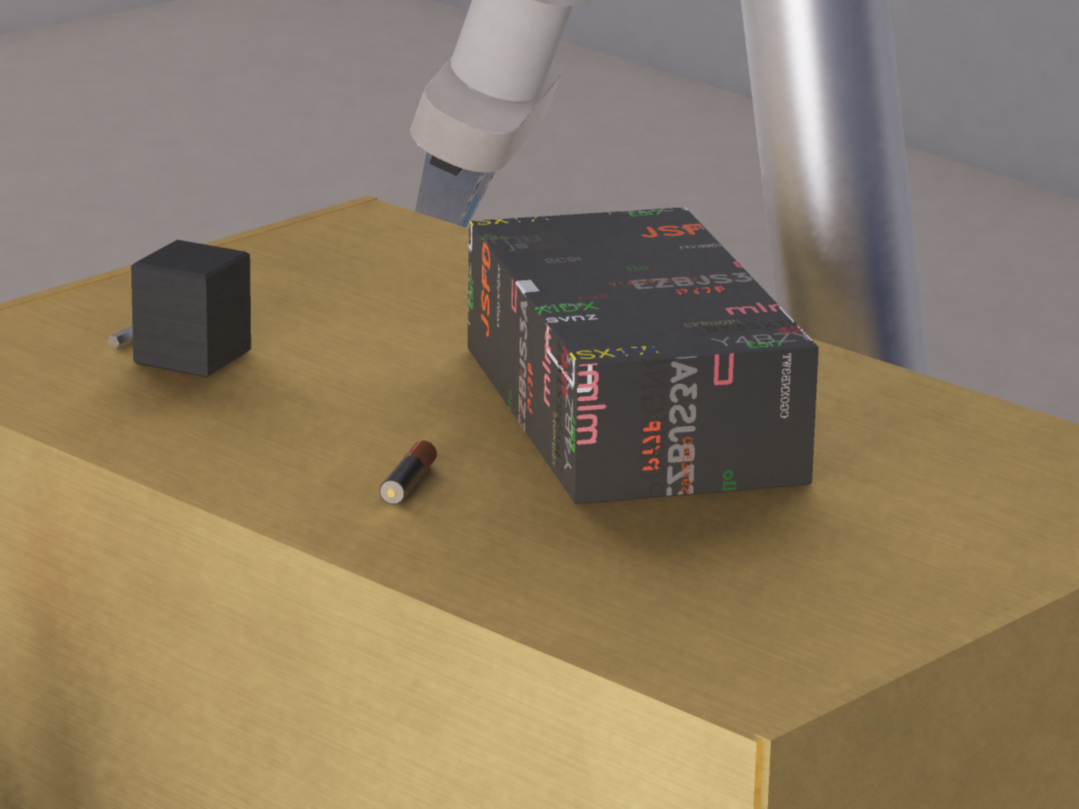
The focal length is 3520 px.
Can you measure the spot at (703, 806) to the block located at (191, 307)? Answer: 0.39 m
Can you tell me which is farther away, the spot at (703, 806) or the block located at (191, 307)? Answer: the block located at (191, 307)
Is the box located at (640, 355) nearer to the camera than the spot at (13, 276), or the other way round? Answer: the box located at (640, 355)
Which of these is closer to the viewer: the spot at (93, 622) or the spot at (804, 774)? Answer: the spot at (804, 774)
what is distance of the spot at (909, 531) to the camera Answer: 1.36 m
